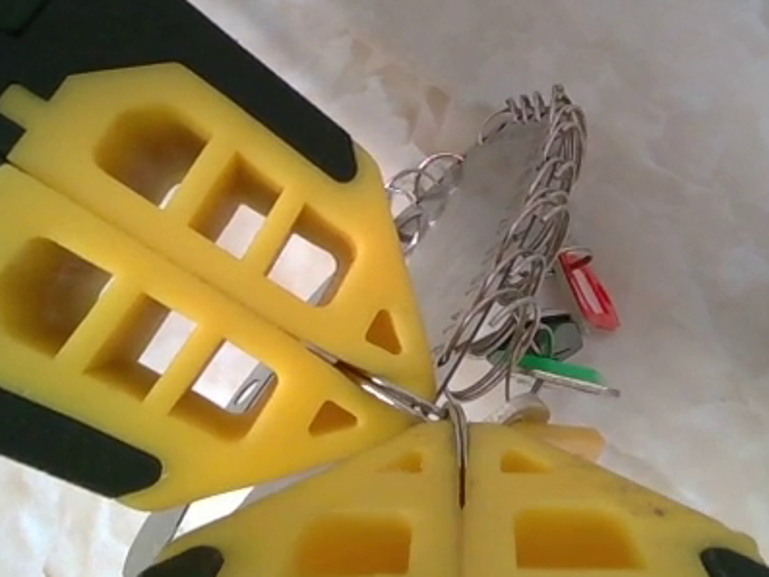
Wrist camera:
**Question:** If pixel rows were numbered from the bottom of the photo upward, which of the red tag located at (587, 285) or the green tag located at (562, 372) would sit on a lower-numbered row?
A. the red tag
B. the green tag
**Answer:** B

**Question:** Of the two upright gridlines in a rule-of-thirds overlay, which one, left or right, is more distant from the red tag located at (587, 285)?
A. left
B. right
**Answer:** A

**Question:** Which direction of camera yaw, right or left, would take the red tag located at (587, 285) farther from the middle of the image?
A. left
B. right
**Answer:** A

